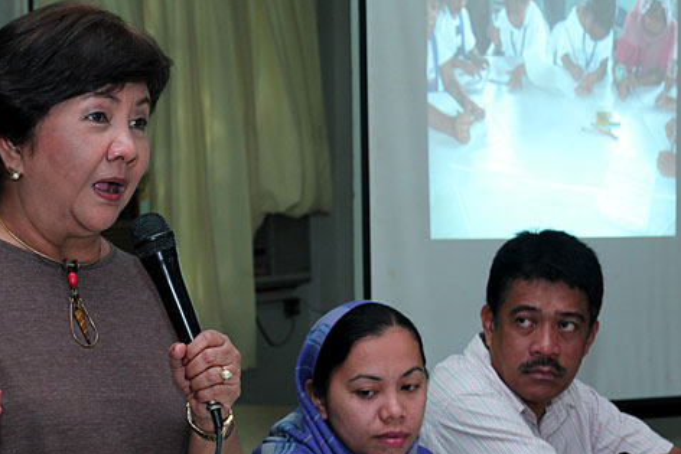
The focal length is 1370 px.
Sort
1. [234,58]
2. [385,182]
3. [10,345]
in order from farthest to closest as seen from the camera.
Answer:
[234,58]
[385,182]
[10,345]

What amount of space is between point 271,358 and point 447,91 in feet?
9.63

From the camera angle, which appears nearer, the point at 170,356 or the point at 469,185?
the point at 170,356

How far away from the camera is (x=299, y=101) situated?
21.5 ft

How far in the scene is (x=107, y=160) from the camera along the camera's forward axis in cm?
148

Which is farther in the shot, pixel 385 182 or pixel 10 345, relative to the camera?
pixel 385 182

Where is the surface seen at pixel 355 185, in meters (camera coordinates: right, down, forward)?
(0.05, -0.13, 4.29)

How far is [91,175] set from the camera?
4.87 feet

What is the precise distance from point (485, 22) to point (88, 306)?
2984mm

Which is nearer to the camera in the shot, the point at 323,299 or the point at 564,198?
the point at 564,198

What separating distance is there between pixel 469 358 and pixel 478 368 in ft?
0.10

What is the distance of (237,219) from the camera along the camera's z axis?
621 cm

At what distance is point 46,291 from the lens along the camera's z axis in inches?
59.9

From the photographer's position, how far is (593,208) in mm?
4500

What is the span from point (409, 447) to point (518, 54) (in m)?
2.59

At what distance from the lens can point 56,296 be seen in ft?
5.02

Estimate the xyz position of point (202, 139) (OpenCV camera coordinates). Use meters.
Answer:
(-0.61, -0.39, 6.07)

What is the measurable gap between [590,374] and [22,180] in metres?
3.25

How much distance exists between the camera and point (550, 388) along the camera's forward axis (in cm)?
241

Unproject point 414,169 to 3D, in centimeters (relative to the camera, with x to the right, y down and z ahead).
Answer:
(23, -18, 422)

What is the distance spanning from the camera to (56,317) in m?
1.51

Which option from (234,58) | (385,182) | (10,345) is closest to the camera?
(10,345)

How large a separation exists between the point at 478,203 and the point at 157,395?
2844 millimetres
